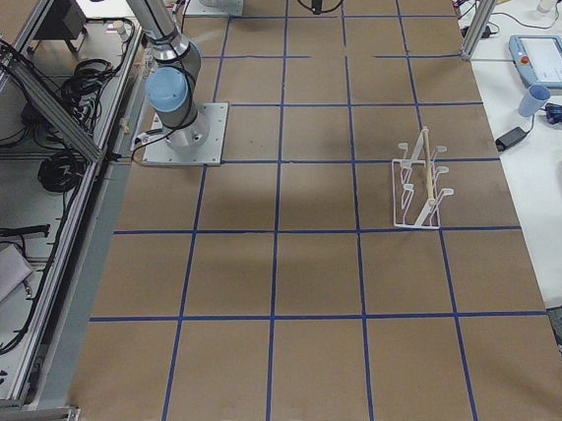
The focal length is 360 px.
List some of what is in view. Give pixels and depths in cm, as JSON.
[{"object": "white cup rack", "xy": [417, 197], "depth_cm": 111.0}, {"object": "blue cup on desk", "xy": [537, 94], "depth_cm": 131.2}]
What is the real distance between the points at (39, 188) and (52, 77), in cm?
81.6
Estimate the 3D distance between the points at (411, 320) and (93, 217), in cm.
178.6
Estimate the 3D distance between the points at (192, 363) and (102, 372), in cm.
21.6
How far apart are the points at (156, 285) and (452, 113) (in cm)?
108.3
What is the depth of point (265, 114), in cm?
127.4
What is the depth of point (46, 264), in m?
1.681
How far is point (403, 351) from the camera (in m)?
0.902
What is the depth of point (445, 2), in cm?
157.9
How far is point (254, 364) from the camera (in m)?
0.891
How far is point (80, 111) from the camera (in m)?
2.057
